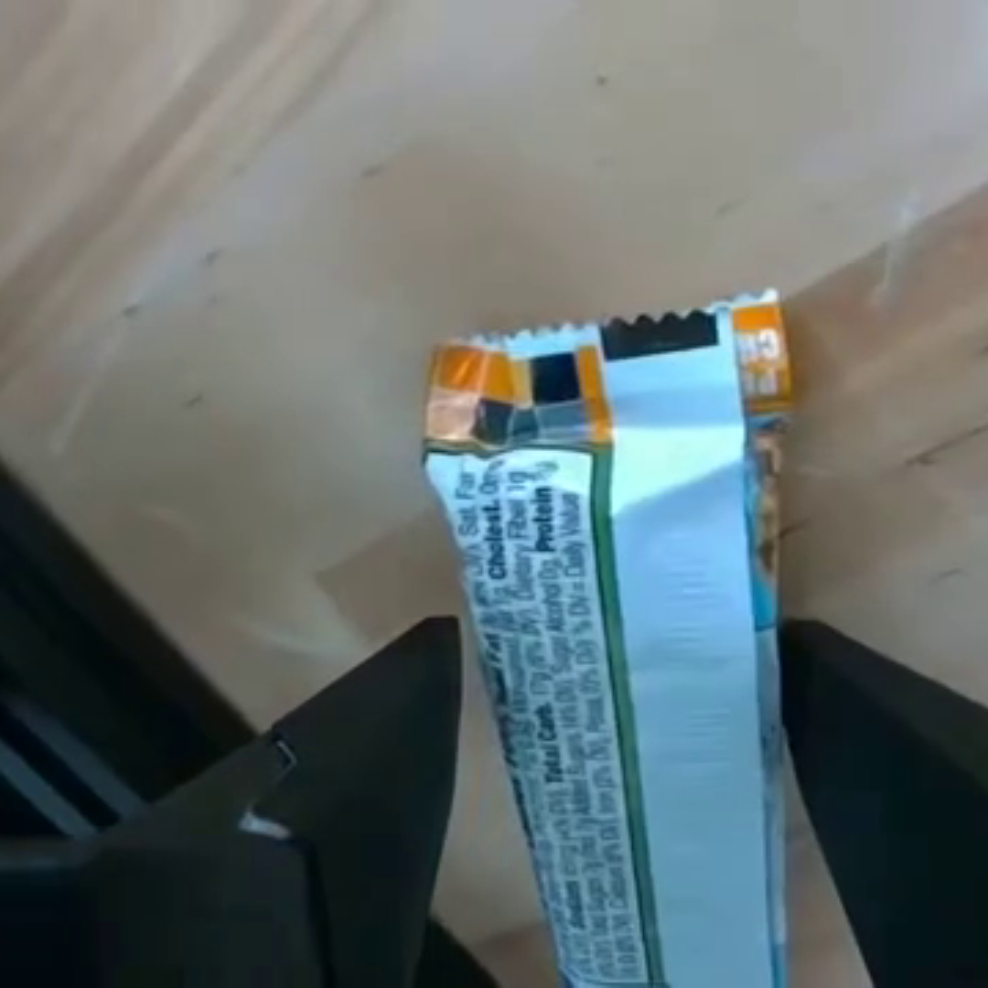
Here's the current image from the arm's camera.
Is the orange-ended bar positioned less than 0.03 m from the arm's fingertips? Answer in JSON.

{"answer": true}

